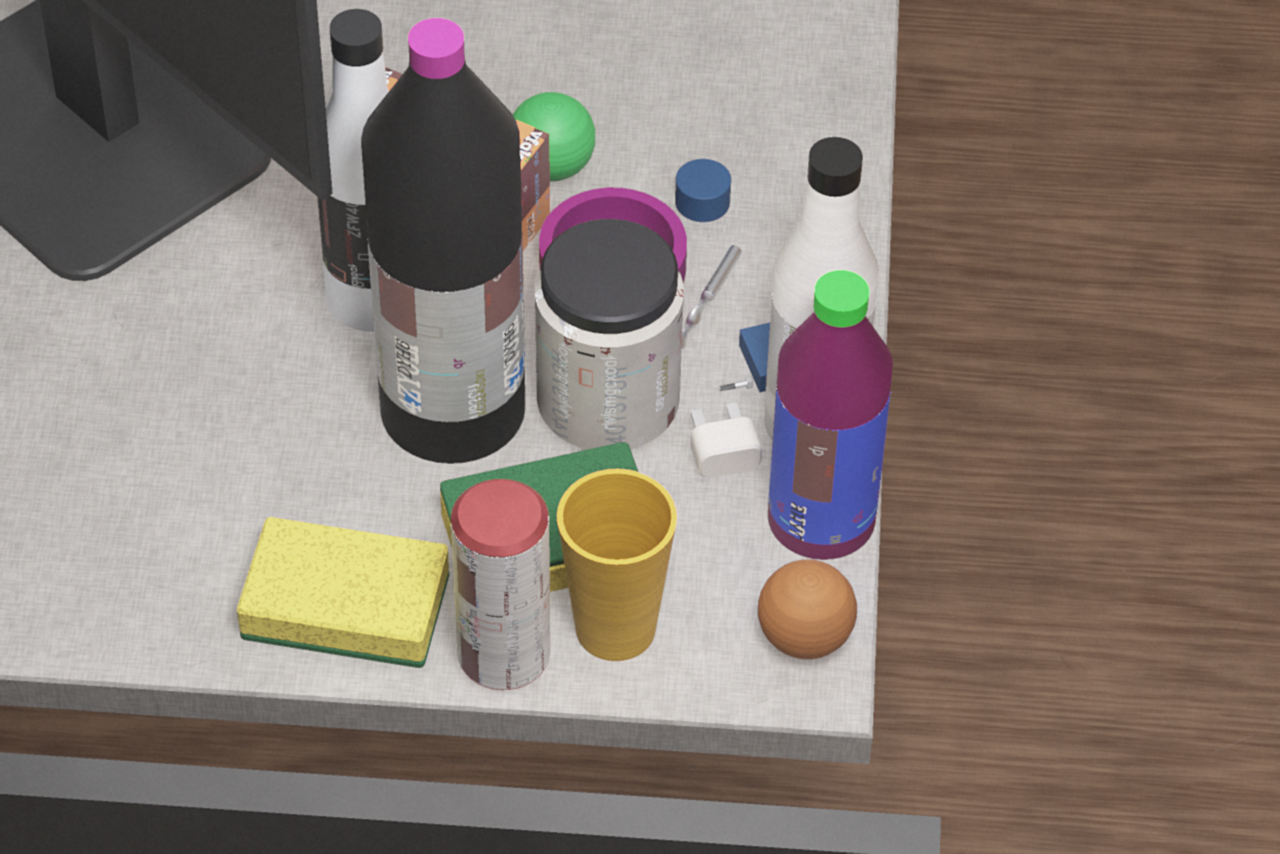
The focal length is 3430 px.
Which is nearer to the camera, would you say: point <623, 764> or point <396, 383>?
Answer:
Point <396, 383>
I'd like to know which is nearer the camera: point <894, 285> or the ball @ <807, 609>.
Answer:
The ball @ <807, 609>
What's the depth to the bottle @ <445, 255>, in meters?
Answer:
1.90m
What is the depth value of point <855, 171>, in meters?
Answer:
1.89m
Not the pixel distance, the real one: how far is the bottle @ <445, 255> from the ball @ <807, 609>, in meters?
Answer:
0.28m
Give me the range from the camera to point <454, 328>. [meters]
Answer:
1.95m
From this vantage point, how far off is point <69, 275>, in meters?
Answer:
2.13m
